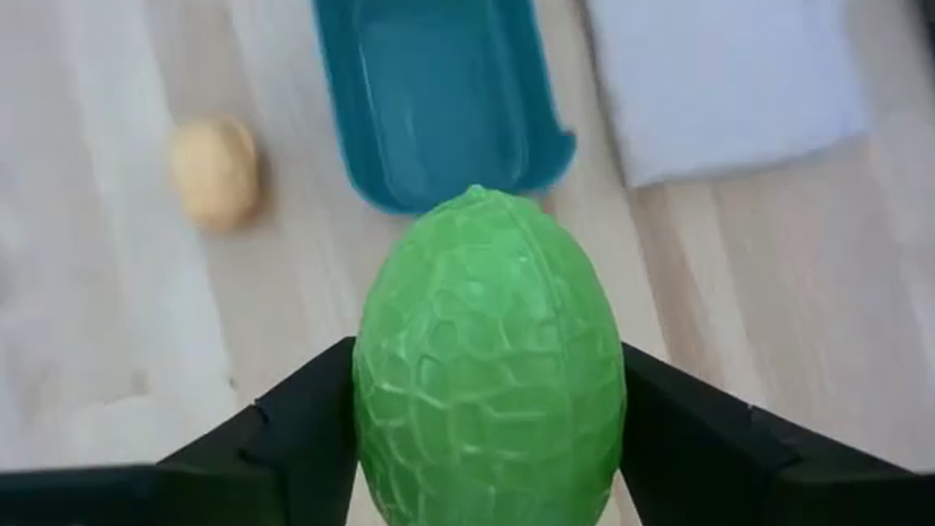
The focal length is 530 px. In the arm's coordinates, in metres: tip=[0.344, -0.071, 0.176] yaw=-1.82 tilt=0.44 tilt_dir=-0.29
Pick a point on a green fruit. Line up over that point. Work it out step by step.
Green fruit: at (492, 392)
Going straight down, the gripper lands at: (492, 368)
Gap right in the image ~ -0.004 m
Gap up in the image ~ -0.001 m
Image right, in the arm's axes = (cos(yaw), sin(yaw)) = (cos(-1.82), sin(-1.82)) = (-0.247, -0.969)
Image up, in the arm's axes = (-sin(yaw), cos(yaw)) = (0.969, -0.247)
Move = gap right * image right + gap up * image up = -0.004 * (-0.247, -0.969) + (-0.001) * (0.969, -0.247) = (0.000, 0.004) m
Target = tip + move = (0.344, -0.071) + (0.000, 0.004) = (0.344, -0.067) m
Distance to move = sqrt(0.000**2 + 0.004**2) = 0.004 m
Lined up already (within 0.02 m)? 0.004 < 0.02, so yes
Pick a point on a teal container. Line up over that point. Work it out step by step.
Teal container: at (431, 42)
Going straight down, the gripper lands at: (492, 368)
Gap right in the image ~ -0.016 m
Gap up in the image ~ 0.164 m
Image right, in the arm's axes = (cos(yaw), sin(yaw)) = (cos(-1.82), sin(-1.82)) = (-0.247, -0.969)
Image up, in the arm's axes = (-sin(yaw), cos(yaw)) = (0.969, -0.247)
Move = gap right * image right + gap up * image up = -0.016 * (-0.247, -0.969) + 0.164 * (0.969, -0.247) = (0.163, -0.025) m
Target = tip + move = (0.344, -0.071) + (0.163, -0.025) = (0.507, -0.096) m
Distance to move = sqrt(0.163**2 + (-0.025)**2) = 0.165 m
Lined up already (within 0.02 m)? 0.165 >= 0.02, so no
